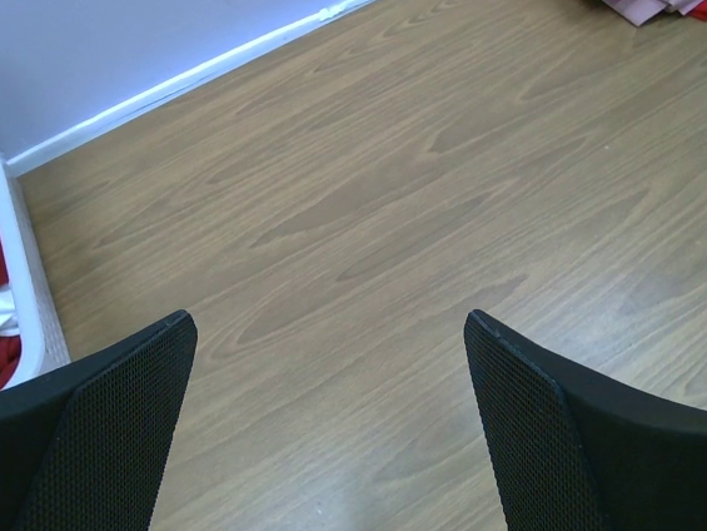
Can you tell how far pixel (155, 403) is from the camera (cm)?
11.9
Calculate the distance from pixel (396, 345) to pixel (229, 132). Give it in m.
0.290
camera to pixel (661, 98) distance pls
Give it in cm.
45.8
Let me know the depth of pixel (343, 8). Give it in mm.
587
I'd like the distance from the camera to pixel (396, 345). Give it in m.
0.378
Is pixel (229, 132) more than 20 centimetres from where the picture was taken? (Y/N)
Y
